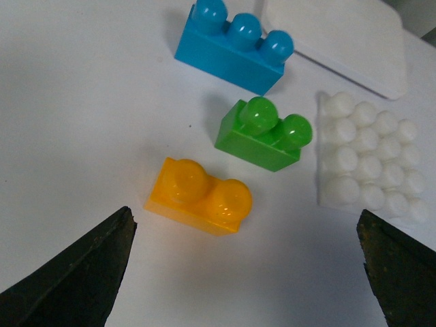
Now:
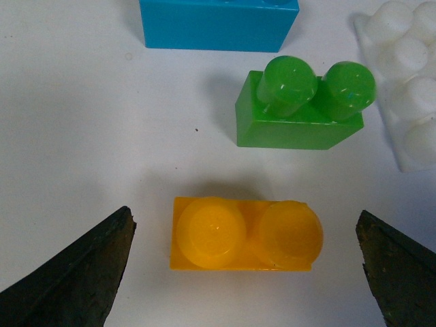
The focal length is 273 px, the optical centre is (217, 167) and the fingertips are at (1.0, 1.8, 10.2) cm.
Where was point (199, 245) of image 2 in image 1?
[177, 182]
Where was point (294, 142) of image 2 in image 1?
[253, 157]
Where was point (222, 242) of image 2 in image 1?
[191, 186]
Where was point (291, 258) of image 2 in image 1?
[229, 211]
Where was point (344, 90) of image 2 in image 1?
[292, 131]
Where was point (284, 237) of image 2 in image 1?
[228, 197]
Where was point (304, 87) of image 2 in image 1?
[269, 119]
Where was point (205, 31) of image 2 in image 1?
[218, 64]
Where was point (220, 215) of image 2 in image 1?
[195, 171]
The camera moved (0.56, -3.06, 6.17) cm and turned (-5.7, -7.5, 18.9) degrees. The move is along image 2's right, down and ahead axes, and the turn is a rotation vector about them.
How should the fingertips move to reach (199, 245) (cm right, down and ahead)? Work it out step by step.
Match in image 1: (177, 182)
Lens distortion: small
With the camera's turn undone = (177, 182) rotated by (5.7, 7.5, -18.9) degrees = (215, 161)
Disparity in y = 161 - 245 = -84 px
Pixels from centre = 161 - 167 = -6 px
Depth = (focal length * move down - pixels from centre * move ahead) / disparity = (273 * (-3.06) - (-6) * 6.17) / (-84) = (-835.38 - (-37.02)) / (-84) = -798.36 / (-84) = 9.5 cm
Right of the camera = (x - centre x) * depth / focal length = (199 - 217) * 9.5 / 273 = -0.6 cm
Down from the camera = (y - centre y) * depth / focal length = (245 - 167) * 9.5 / 273 = 2.7 cm
From the fingertips = (right, down, depth) - fingertips = (-0.6, 2.7, 9.5) - (1.0, 1.8, 10.2) = (-1.6, 0.9, -0.7) cm
Between the fingers? yes
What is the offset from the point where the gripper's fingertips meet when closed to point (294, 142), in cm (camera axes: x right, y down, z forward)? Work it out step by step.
Match in image 1: (253, 157)
Lens distortion: small
With the camera's turn undone = (253, 157) rotated by (5.7, 7.5, -18.9) degrees = (280, 112)
Disparity in y = 112 - 142 = -30 px
Pixels from centre = 112 - 167 = -55 px
Depth = (focal length * move down - pixels from centre * move ahead) / disparity = (273 * (-3.06) - (-55) * 6.17) / (-30) = (-835.38 - (-339.35)) / (-30) = -496.03 / (-30) = 16.5 cm
Right of the camera = (x - centre x) * depth / focal length = (294 - 217) * 16.5 / 273 = 4.7 cm
Down from the camera = (y - centre y) * depth / focal length = (142 - 167) * 16.5 / 273 = -1.5 cm
From the fingertips = (right, down, depth) - fingertips = (4.7, -1.5, 16.5) - (1.0, 1.8, 10.2) = (3.7, -3.3, 6.3) cm
Between the fingers? no
